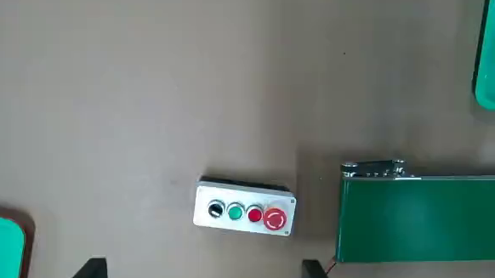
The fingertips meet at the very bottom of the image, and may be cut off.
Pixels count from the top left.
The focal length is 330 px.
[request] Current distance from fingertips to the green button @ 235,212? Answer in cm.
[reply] Approximately 40.1 centimetres.
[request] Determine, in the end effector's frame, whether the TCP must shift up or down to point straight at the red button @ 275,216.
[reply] Down.
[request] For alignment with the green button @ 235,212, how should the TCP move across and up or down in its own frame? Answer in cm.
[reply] Right by 2.0 centimetres, down by 9.2 centimetres.
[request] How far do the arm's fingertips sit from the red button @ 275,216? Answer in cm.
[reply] Approximately 40.5 centimetres.
